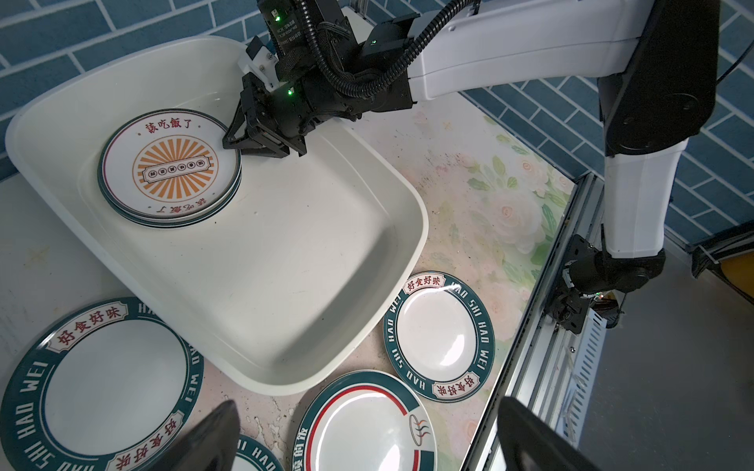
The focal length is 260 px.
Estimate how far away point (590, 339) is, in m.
0.483
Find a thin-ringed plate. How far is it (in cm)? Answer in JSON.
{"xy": [169, 170], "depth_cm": 38.9}
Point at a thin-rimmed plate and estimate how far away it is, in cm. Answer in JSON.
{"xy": [365, 429], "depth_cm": 34.7}
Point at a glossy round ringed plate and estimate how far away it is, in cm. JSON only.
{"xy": [438, 326], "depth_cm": 42.3}
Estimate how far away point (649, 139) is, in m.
0.228
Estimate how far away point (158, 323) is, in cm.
33.1
